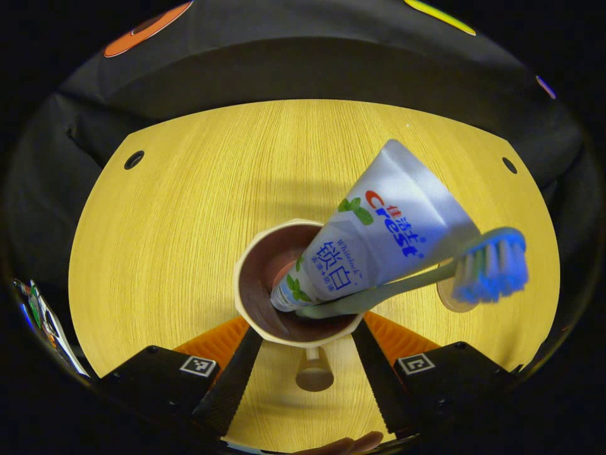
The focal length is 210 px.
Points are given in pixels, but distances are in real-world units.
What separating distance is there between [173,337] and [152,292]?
0.231 feet

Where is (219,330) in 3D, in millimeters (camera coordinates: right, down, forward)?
(-54, 74, 106)

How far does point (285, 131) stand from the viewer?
0.30m

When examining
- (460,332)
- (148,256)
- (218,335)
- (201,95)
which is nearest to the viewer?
(218,335)

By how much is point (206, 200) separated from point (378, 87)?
38.1cm

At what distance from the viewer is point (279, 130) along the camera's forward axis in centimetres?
29.8

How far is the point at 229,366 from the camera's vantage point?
7.0 cm

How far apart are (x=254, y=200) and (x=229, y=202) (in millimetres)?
33

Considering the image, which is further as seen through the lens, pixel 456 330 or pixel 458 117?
pixel 458 117

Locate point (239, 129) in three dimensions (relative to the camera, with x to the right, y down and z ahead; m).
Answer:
(-0.112, -0.196, 0.305)

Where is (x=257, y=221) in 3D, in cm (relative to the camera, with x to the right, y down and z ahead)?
(-5.2, -0.8, 23.0)

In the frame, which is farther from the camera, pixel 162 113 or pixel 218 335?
pixel 162 113

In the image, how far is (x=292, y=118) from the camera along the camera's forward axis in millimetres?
313

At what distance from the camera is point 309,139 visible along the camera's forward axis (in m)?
0.29

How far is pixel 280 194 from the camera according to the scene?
0.25m

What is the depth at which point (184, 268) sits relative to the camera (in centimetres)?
20.7

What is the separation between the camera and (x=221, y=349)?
8.4 cm

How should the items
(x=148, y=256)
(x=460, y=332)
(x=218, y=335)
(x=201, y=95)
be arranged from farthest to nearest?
(x=201, y=95)
(x=148, y=256)
(x=460, y=332)
(x=218, y=335)

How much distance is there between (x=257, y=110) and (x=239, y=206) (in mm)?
246

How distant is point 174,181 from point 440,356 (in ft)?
1.20

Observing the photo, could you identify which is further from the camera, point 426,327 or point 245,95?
point 245,95

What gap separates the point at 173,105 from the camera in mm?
281

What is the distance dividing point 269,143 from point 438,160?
27.6 cm
